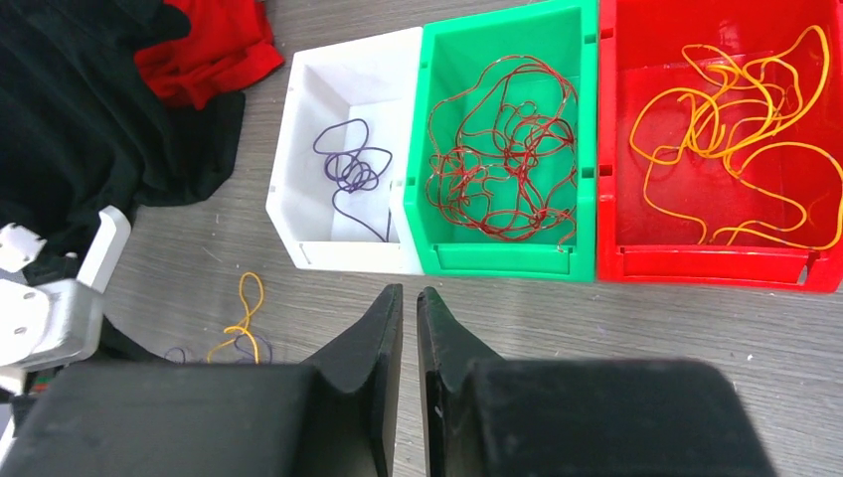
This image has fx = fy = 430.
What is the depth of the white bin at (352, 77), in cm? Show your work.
Physical size ~ 18.5 cm
Opposite edges: (344, 43), (344, 270)
Size in the image = 270 - 43 = 227 px
Distance = focal length * physical size / size in the image = 430 * 18.5 / 227 = 35.0 cm
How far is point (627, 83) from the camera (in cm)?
32.2
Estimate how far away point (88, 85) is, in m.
0.342
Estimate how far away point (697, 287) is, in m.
0.279
